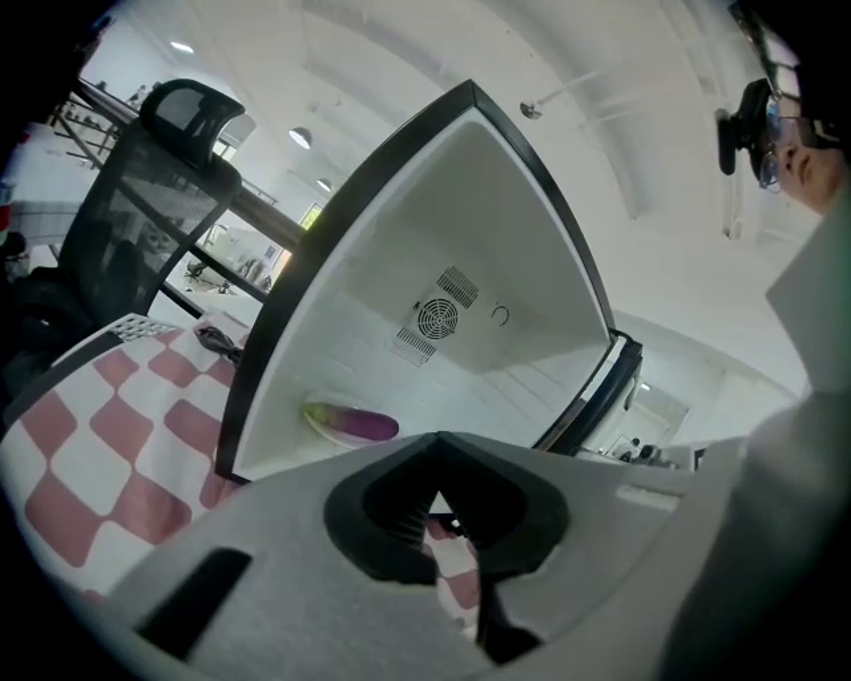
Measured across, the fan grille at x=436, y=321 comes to 8.8 cm.
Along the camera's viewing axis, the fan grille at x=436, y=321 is 40.6 cm out.
